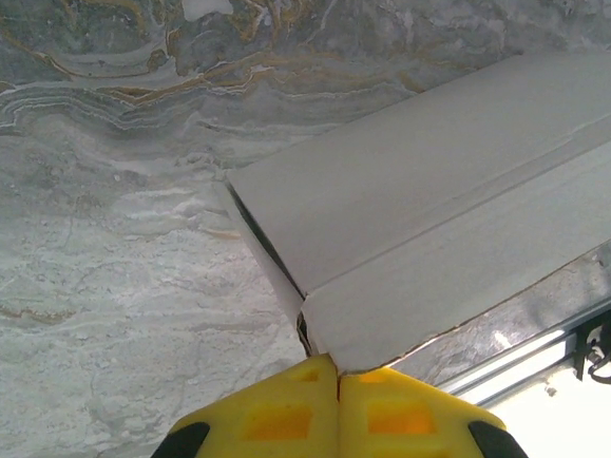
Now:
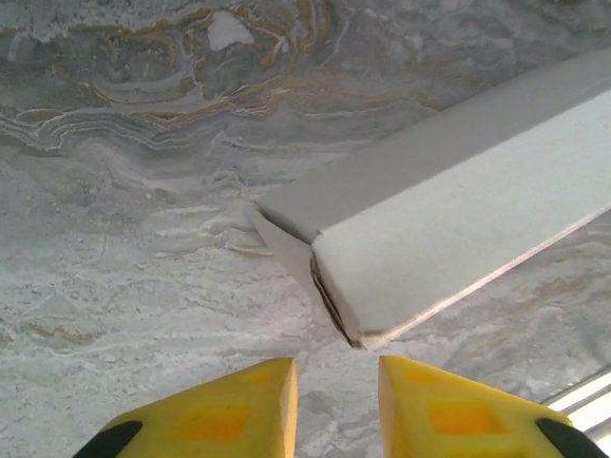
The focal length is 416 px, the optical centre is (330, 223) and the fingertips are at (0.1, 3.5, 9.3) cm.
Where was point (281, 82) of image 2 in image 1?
[261, 59]
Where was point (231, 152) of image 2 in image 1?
[206, 133]
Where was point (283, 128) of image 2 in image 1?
[262, 109]
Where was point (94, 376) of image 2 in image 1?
[66, 352]
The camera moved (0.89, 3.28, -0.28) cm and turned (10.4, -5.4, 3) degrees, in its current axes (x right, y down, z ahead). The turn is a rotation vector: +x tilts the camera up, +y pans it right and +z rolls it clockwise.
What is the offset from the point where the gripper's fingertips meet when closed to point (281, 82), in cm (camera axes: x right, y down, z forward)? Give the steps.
Same point in image 1: (261, 59)
Lens distortion: small
Without the rotation = (261, 59) rotated by (-10.4, 5.4, -3) degrees = (297, 145)
Shift in y = 145 - 82 = 63 px
Pixels from centre = 145 - 223 = -78 px
Depth = (focal length * move down - pixels from centre * move ahead) / shift = (416 * 3.28 - (-78) * (-0.28)) / 63 = (1364.48 - 21.84) / 63 = 1342.64 / 63 = 21.3 cm
Right of the camera = (x - centre x) * depth / focal length = (281 - 330) * 21.3 / 416 = -2.5 cm
Down from the camera = (y - centre y) * depth / focal length = (82 - 223) * 21.3 / 416 = -7.2 cm
Offset = (right, down, depth) - fingertips = (-2.5, -7.2, 21.3) - (0.1, 3.5, 9.3) = (-2.6, -10.7, 12.0) cm
Between the fingers? no
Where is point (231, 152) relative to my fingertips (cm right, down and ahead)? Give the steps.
Same point in image 1: (206, 133)
Lens distortion: small
Without the rotation = (206, 133) rotated by (-10.4, 5.4, -3) degrees = (247, 216)
Shift in y = 216 - 152 = 64 px
Pixels from centre = 216 - 223 = -7 px
Depth = (focal length * move down - pixels from centre * move ahead) / shift = (416 * 3.28 - (-7) * (-0.28)) / 64 = (1364.48 - 1.96) / 64 = 1362.52 / 64 = 21.3 cm
Right of the camera = (x - centre x) * depth / focal length = (231 - 330) * 21.3 / 416 = -5.1 cm
Down from the camera = (y - centre y) * depth / focal length = (152 - 223) * 21.3 / 416 = -3.6 cm
Offset = (right, down, depth) - fingertips = (-5.1, -3.6, 21.3) - (0.1, 3.5, 9.3) = (-5.2, -7.1, 12.0) cm
Between the fingers? no
